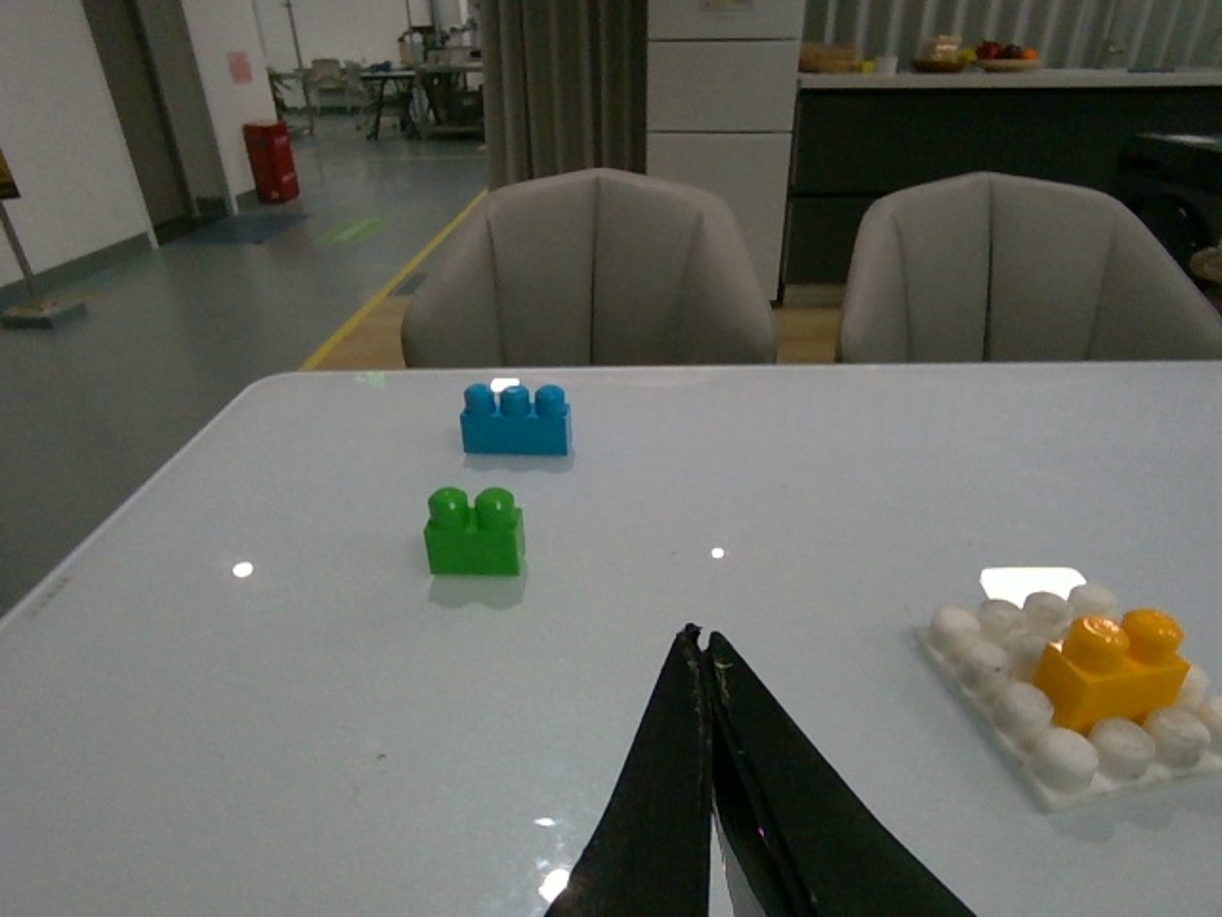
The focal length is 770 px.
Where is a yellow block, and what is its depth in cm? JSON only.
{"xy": [1110, 669], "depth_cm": 38.0}
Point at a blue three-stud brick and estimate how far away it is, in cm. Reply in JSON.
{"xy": [510, 428], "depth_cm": 68.4}
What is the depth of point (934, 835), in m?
0.356
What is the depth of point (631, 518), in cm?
60.3
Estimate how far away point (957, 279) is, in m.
0.950
